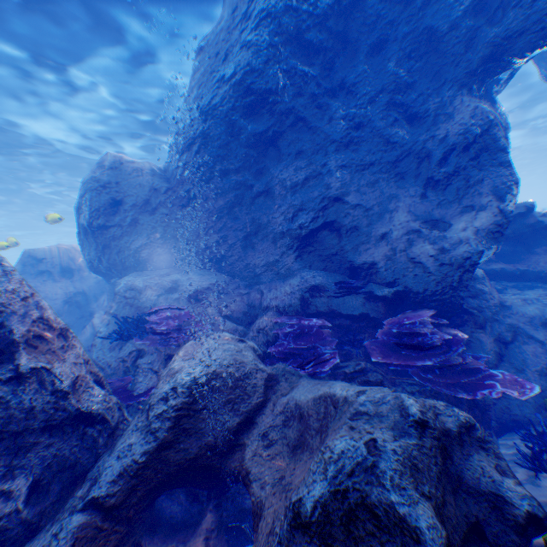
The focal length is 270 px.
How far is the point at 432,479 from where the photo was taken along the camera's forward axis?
230cm

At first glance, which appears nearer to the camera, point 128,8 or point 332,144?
point 332,144

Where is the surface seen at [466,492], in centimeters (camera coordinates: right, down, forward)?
(186, 211, 263)

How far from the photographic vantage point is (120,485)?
2977 millimetres

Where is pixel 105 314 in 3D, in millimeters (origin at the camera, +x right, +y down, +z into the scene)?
(-4150, 1003, 6758)

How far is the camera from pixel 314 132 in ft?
22.7

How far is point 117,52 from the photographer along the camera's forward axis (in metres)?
9.73

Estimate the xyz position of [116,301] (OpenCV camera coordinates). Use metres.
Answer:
(-4.03, 0.71, 7.04)

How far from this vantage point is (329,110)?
6.89 metres

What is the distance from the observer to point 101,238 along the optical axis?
8.18m

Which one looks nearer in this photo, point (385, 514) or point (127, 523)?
point (385, 514)

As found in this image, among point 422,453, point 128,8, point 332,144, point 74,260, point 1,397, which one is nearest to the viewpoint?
point 422,453

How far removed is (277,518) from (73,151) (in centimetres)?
2026

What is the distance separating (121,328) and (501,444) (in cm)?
772

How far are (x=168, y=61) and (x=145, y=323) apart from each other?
33.6 ft

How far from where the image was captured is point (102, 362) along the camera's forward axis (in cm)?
556

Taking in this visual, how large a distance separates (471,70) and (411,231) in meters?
3.85

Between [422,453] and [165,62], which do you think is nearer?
[422,453]

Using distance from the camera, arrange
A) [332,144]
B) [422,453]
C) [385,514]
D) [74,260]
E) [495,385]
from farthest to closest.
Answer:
[74,260] > [332,144] > [495,385] > [422,453] > [385,514]

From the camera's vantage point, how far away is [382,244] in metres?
6.39

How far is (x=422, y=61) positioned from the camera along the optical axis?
6.61 meters

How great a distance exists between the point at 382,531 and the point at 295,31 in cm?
873

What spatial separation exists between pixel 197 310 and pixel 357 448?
502 centimetres
